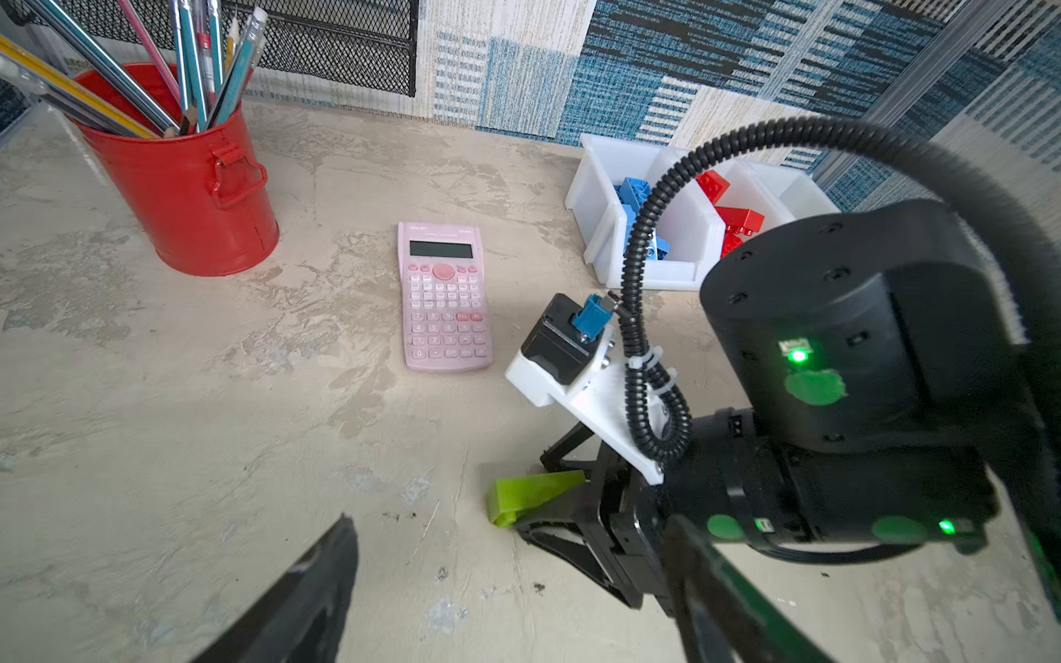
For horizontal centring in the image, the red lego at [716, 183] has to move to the left.
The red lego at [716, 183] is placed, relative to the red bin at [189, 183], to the right in this shot.
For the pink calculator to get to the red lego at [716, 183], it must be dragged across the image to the right.
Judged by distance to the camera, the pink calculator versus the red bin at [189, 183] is farther.
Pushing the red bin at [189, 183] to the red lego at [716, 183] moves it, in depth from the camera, farther
